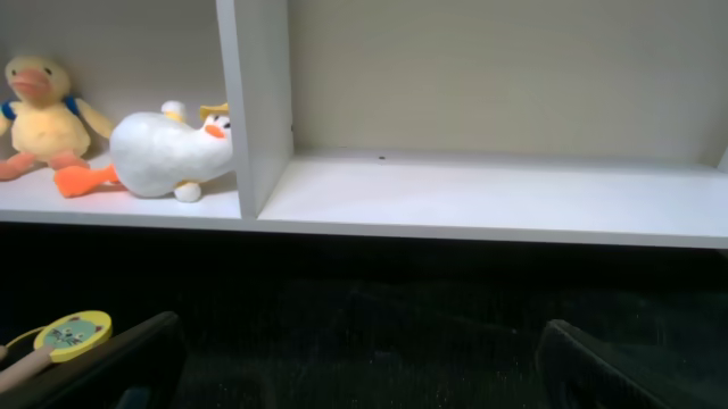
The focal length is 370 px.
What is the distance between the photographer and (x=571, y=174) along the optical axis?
424 millimetres

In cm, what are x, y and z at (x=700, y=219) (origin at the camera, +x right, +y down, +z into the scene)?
(30.5, 1.0, 33.3)

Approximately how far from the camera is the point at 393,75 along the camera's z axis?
1.458ft

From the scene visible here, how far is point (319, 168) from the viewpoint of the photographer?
0.423m

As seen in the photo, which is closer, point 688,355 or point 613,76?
point 688,355

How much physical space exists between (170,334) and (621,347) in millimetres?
368

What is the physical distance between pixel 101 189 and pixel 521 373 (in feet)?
1.339

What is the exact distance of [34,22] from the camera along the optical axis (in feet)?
1.301

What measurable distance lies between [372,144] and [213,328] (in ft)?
0.938

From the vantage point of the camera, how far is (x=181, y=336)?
9.6 centimetres

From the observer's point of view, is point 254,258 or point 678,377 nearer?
point 678,377

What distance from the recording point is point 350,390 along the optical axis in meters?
0.276

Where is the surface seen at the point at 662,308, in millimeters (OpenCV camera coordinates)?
(298, 99, 366)

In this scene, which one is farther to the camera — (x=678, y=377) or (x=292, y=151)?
(x=292, y=151)

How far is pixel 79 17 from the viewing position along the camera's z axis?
393mm

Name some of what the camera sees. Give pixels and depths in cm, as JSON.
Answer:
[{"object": "white goose plush", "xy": [165, 153], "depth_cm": 32.0}, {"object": "yellow duck plush", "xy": [41, 114], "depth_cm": 37.6}]

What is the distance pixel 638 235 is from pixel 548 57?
234 millimetres

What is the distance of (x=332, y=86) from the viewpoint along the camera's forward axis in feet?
1.486
